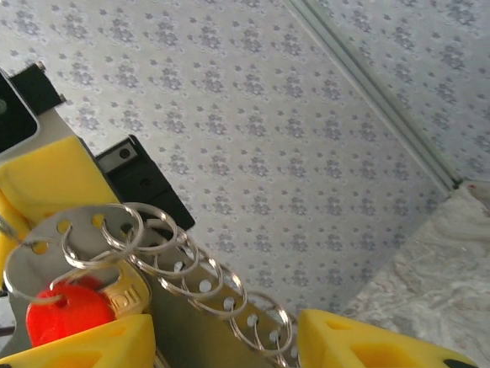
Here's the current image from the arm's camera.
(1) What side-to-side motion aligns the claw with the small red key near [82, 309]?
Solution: 3.6 centimeters left.
